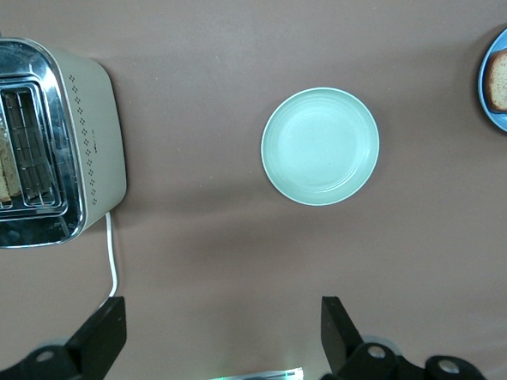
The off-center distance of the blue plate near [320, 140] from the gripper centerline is 13.8 cm to the right.
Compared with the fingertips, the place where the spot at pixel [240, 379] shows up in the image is lower.
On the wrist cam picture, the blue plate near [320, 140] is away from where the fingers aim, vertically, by 9.1 cm up.
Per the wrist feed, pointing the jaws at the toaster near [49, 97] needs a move up.
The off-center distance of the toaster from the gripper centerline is 21.5 cm to the left.
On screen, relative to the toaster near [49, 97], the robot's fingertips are lower.
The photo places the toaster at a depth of 37.8 cm.
